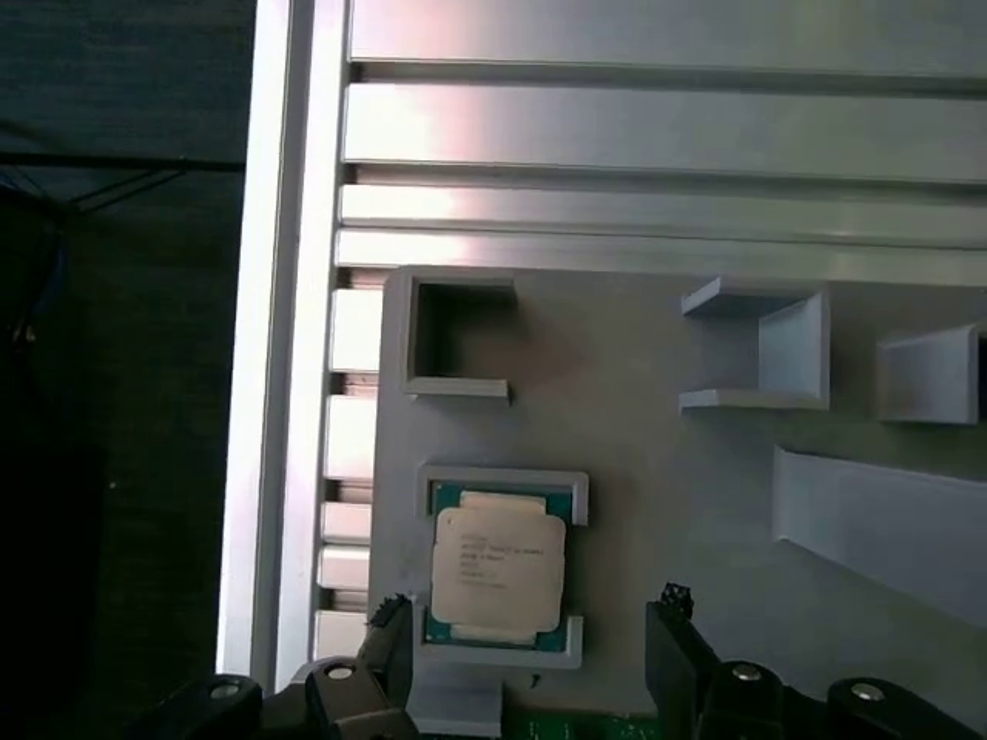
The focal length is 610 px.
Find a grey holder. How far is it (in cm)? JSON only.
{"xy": [930, 373], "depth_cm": 18.9}
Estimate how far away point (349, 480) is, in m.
0.227
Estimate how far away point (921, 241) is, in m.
0.221
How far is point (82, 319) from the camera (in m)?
1.110
